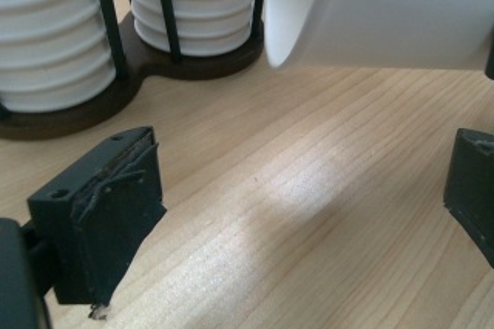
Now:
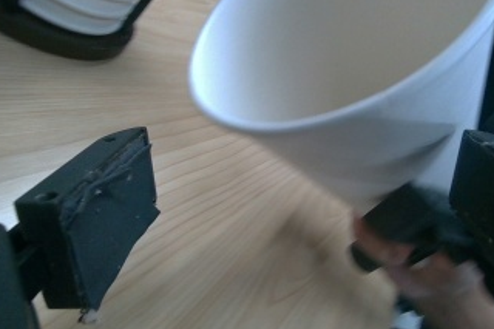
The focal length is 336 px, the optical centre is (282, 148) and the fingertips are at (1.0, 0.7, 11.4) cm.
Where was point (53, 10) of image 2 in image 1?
[200, 46]
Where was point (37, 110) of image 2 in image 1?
[214, 125]
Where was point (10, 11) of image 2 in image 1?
[177, 62]
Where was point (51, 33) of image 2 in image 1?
[206, 64]
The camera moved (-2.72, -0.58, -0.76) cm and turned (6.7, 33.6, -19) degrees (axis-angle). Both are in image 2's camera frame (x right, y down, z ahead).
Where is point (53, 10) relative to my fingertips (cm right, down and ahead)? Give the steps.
In image 1: (200, 46)
Lens distortion: small
Corrected for the turn = (200, 46) rotated by (-6.7, -33.6, 19) degrees = (-13, -8)
Shift in x = -13 - 53 = -66 px
Pixels from centre = -13 - 282 = -295 px
Depth = (focal length * move right - pixels from centre * move ahead) / shift = (336 * (-2.72) - (-295) * (-0.76)) / (-66) = (-913.92 - 224.2) / (-66) = -1138.12 / (-66) = 17.2 cm
Right of the camera = (x - centre x) * depth / focal length = (53 - 282) * 17.2 / 336 = -11.7 cm
Down from the camera = (y - centre y) * depth / focal length = (10 - 148) * 17.2 / 336 = -7.1 cm
From the fingertips = (right, down, depth) - fingertips = (-11.7, -7.1, 17.2) - (1.0, 0.7, 11.4) = (-12.7, -7.8, 5.8) cm
Between the fingers? no
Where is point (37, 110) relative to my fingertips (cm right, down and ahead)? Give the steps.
In image 1: (214, 125)
Lens distortion: small
Corrected for the turn = (214, 125) rotated by (-6.7, -33.6, 19) degrees = (-38, 94)
Shift in x = -38 - 37 = -75 px
Pixels from centre = -38 - 282 = -320 px
Depth = (focal length * move right - pixels from centre * move ahead) / shift = (336 * (-2.72) - (-320) * (-0.76)) / (-75) = (-913.92 - 243.2) / (-75) = -1157.12 / (-75) = 15.4 cm
Right of the camera = (x - centre x) * depth / focal length = (37 - 282) * 15.4 / 336 = -11.2 cm
Down from the camera = (y - centre y) * depth / focal length = (110 - 148) * 15.4 / 336 = -1.7 cm
From the fingertips = (right, down, depth) - fingertips = (-11.2, -1.7, 15.4) - (1.0, 0.7, 11.4) = (-12.2, -2.4, 4.0) cm
Between the fingers? no
